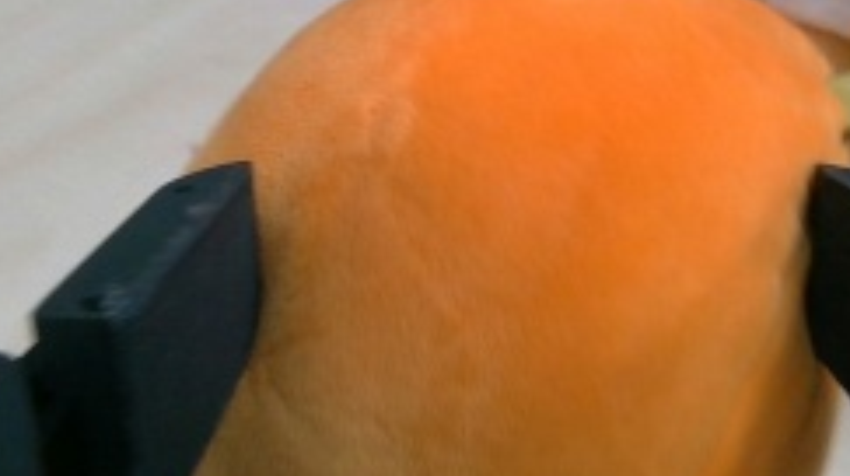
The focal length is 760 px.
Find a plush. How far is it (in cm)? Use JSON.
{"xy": [536, 400], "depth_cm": 7.6}
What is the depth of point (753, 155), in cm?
9.0
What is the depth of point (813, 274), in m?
0.092
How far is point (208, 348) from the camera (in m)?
0.075
